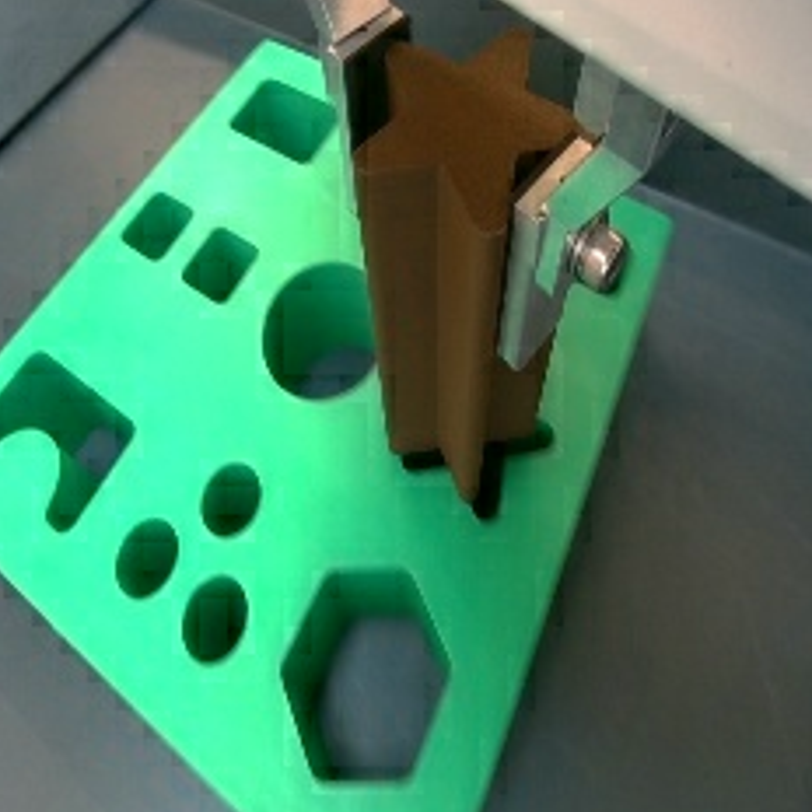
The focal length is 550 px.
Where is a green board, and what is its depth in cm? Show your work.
Location: (155, 477)
Edge pixels: (25, 325), (563, 564)
Apparent span = √((563 - 25)² + (564 - 325)²) = 589 px
True span ≈ 23.1 cm
Distance = focal length · true span / apparent span = 550 · 23.1 / 589 = 21.6 cm
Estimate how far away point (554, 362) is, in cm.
21.4
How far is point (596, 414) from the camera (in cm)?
20.4
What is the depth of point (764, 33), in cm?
6.1
